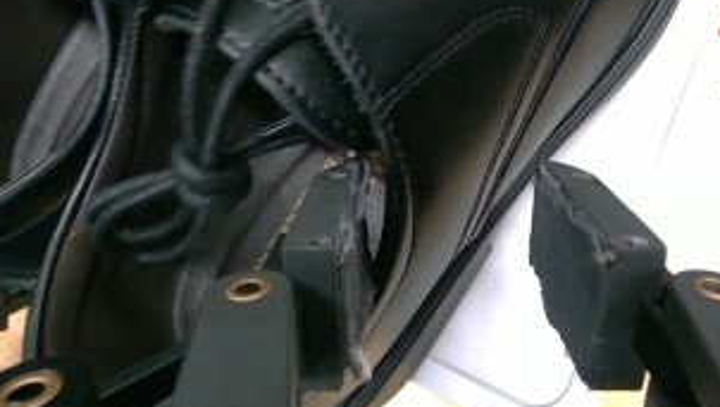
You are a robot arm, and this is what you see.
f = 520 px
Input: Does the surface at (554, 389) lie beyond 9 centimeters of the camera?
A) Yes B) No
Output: A)
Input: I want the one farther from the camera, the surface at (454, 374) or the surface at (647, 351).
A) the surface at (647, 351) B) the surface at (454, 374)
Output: B)
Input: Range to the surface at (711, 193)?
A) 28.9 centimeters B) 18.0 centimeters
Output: A)
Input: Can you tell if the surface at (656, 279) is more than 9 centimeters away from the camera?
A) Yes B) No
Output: B)
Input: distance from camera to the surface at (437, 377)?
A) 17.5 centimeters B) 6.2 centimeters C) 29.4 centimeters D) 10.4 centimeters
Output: A)
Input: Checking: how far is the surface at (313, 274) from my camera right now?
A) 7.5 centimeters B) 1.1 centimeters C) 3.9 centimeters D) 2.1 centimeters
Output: A)
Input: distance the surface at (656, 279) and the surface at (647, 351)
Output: 1.1 centimeters.
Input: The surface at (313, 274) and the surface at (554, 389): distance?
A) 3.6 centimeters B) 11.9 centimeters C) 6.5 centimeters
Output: B)
